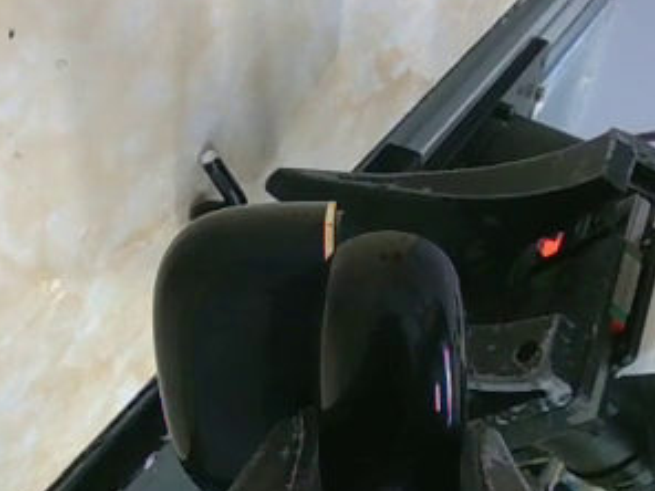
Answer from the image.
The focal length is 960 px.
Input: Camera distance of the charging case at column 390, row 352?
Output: About 129 mm.
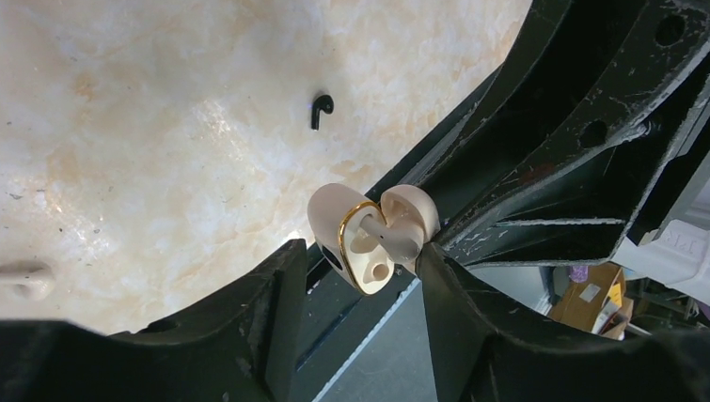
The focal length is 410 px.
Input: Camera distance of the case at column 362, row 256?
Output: About 164 mm.
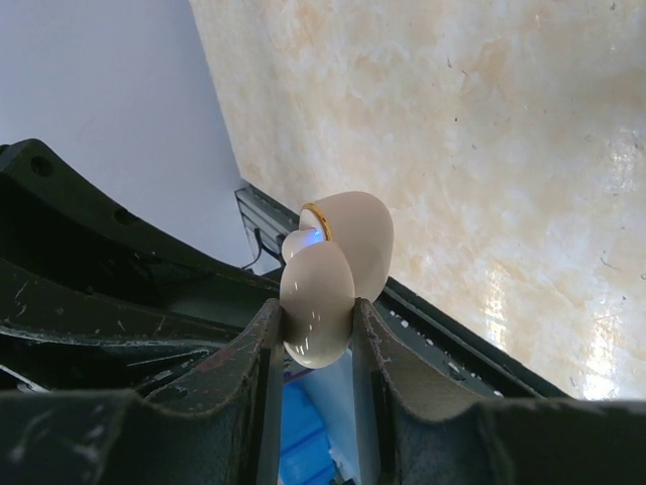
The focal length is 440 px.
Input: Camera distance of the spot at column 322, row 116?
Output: About 388 mm.
